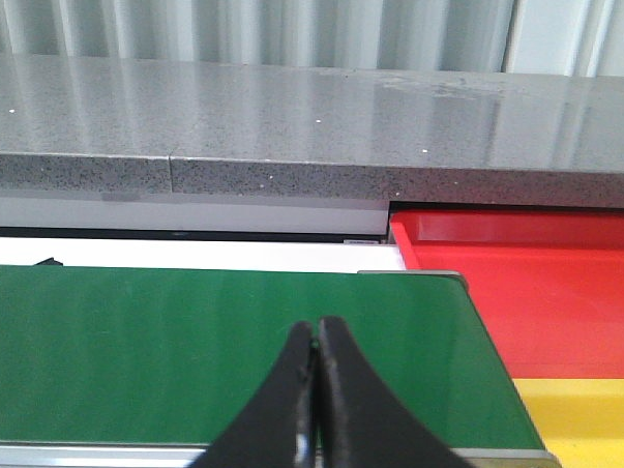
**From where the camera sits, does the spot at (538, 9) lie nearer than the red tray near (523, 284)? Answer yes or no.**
No.

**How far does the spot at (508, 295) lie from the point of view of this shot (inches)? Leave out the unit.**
18.3

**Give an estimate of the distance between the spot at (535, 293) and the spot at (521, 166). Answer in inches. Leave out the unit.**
5.1

